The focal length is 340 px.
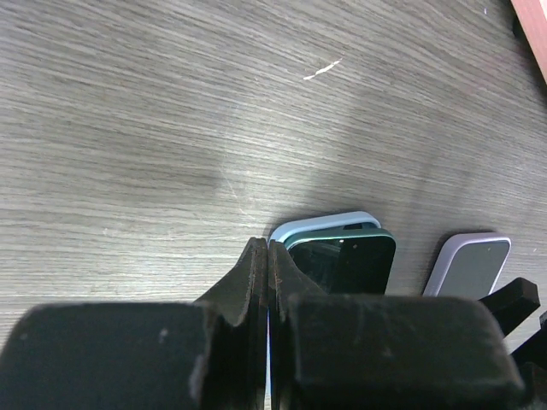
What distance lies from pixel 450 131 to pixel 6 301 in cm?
27.1

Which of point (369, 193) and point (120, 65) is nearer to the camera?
point (120, 65)

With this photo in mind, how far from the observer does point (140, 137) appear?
151 mm

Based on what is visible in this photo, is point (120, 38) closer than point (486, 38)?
Yes

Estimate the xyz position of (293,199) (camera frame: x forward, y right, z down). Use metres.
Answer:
(0.196, 0.011, -0.004)

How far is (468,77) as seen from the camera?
0.211 m

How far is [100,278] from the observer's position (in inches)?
6.67

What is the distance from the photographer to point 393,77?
0.190m

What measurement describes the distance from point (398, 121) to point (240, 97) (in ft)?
0.332

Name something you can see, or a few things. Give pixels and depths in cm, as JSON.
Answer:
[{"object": "phone", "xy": [345, 260], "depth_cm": 20.6}, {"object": "case", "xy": [317, 225], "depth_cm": 20.0}]

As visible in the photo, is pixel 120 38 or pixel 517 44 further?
pixel 517 44

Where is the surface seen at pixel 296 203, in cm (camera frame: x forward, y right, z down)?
(19.8, 1.3, -0.2)

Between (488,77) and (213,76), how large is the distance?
0.182m

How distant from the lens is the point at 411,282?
273 millimetres

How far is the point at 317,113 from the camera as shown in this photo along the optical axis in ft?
0.592

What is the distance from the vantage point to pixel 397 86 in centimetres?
19.3

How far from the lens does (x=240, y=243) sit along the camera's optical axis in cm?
19.4

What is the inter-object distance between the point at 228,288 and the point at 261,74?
0.112m
